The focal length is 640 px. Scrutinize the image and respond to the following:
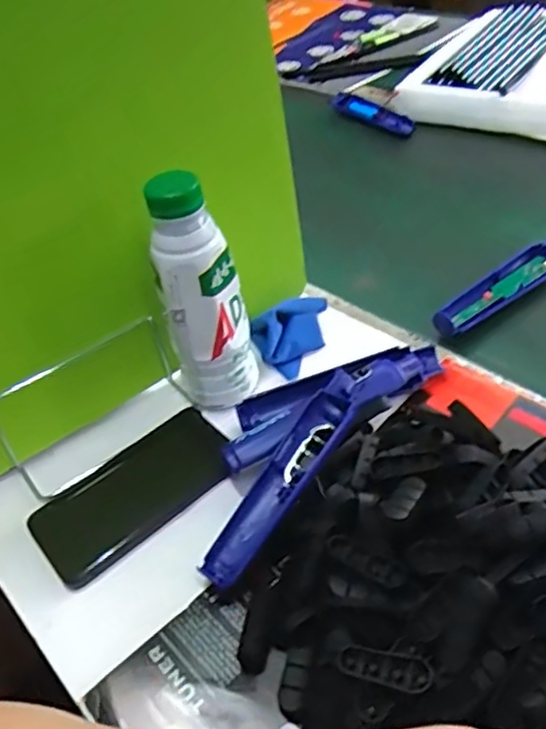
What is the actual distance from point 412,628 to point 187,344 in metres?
0.255

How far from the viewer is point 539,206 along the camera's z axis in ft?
2.544

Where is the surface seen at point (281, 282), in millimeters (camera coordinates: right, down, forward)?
(9, -86, 661)

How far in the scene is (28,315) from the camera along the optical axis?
1.740 feet

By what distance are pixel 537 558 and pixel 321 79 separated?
98.2 cm

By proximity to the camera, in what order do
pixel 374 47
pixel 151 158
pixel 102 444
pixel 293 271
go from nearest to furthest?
1. pixel 151 158
2. pixel 102 444
3. pixel 293 271
4. pixel 374 47

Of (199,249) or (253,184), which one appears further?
(253,184)

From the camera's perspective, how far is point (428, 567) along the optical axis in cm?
37.1

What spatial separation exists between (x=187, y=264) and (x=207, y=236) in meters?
0.024

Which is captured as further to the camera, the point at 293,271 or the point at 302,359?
the point at 293,271

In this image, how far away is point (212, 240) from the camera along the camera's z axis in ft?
1.496

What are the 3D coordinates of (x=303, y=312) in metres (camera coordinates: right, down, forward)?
(0.029, -0.050, 0.605)

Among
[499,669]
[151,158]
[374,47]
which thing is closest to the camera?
[499,669]

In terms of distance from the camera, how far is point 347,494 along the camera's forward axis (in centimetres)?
41.7

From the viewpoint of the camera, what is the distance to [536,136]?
0.830m

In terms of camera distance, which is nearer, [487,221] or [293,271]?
[293,271]

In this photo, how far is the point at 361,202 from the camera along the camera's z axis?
81.2 cm

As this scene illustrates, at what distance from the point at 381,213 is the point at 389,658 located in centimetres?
55.9

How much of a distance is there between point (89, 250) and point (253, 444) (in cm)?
19.8

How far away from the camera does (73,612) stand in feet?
1.413

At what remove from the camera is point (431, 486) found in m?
0.415

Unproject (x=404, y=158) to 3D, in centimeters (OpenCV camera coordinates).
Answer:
(18.8, -29.6, 90.4)

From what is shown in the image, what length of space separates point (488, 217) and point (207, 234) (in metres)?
0.446
